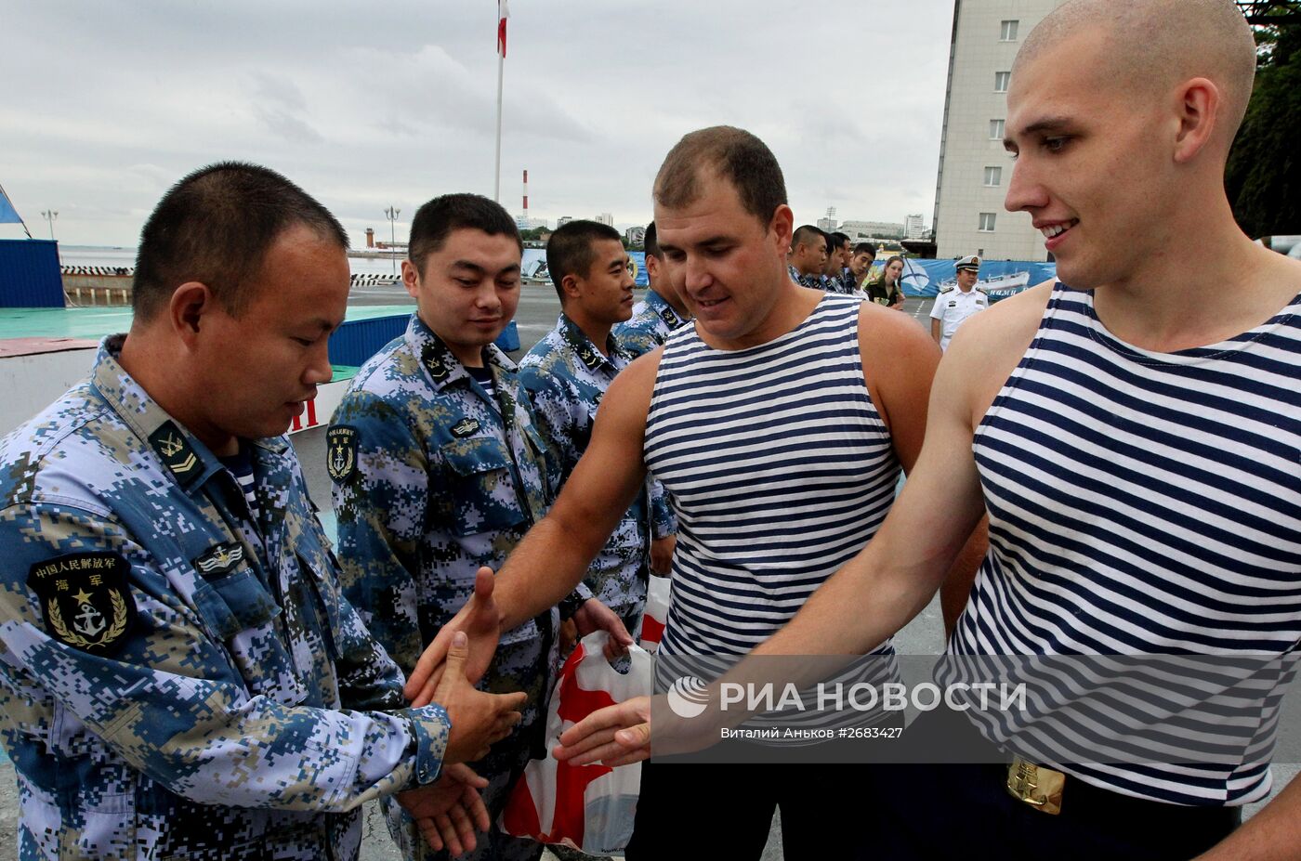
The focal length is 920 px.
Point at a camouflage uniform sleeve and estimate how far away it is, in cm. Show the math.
Location: (383, 522)
Edges: (370, 394), (399, 665)
Apparent size = √((399 − 370)² + (665 − 394)²) = 273 px
True size ≈ 38.0 cm
Depth = focal length × true size ÷ apparent size = 920 × 38.0 ÷ 273 = 128.1 cm
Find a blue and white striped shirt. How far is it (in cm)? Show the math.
Location: (764, 476)
Edges: (722, 653), (823, 296)
Apparent size = √((823 − 722)² + (653 − 296)²) = 371 px
True size ≈ 46.0 cm
Depth = focal length × true size ÷ apparent size = 920 × 46.0 ÷ 371 = 114.1 cm
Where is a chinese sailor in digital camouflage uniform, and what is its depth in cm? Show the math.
Location: (578, 400)
Edges: (570, 221), (624, 639)
Apparent size = √((624 − 570)² + (639 − 221)²) = 421 px
True size ≈ 87.7 cm
Depth = focal length × true size ÷ apparent size = 920 × 87.7 ÷ 421 = 191.6 cm
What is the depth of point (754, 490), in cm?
112.4
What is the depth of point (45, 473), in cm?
74.6
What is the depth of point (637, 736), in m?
0.984
